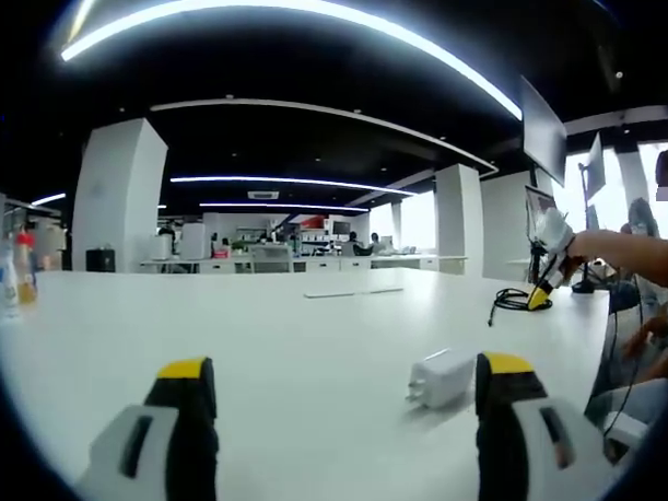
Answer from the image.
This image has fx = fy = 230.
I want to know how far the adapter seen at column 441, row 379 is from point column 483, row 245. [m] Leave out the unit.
5.53

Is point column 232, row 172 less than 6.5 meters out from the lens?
yes

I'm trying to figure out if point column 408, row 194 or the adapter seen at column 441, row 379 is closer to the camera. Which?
adapter seen at column 441, row 379

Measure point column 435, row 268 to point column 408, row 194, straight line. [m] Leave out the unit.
3.11

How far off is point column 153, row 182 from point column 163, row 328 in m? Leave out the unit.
3.50

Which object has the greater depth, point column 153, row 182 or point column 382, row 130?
point column 382, row 130

